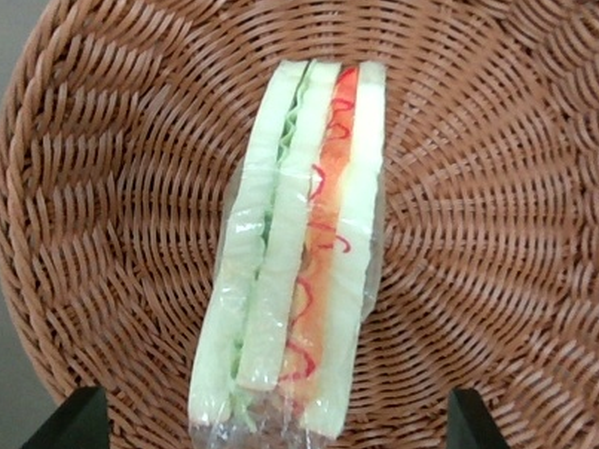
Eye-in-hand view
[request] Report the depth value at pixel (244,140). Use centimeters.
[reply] 26.4
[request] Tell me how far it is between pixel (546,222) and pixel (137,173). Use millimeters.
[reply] 192
